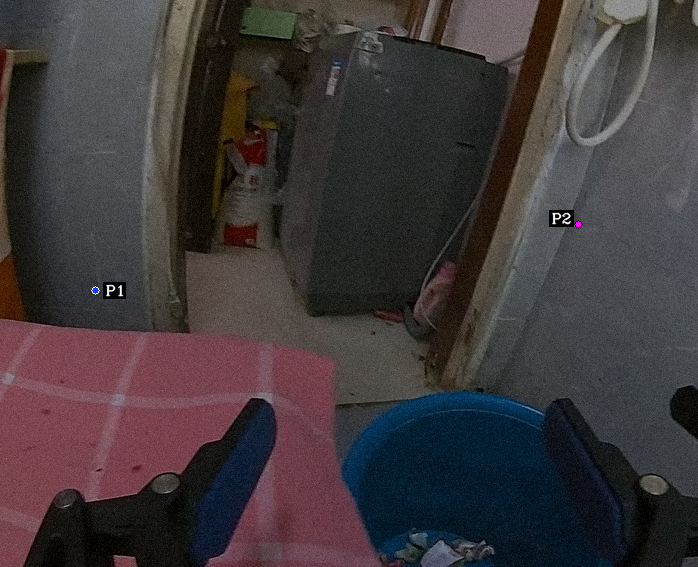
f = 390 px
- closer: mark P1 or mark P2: mark P1
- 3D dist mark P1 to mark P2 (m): 0.992
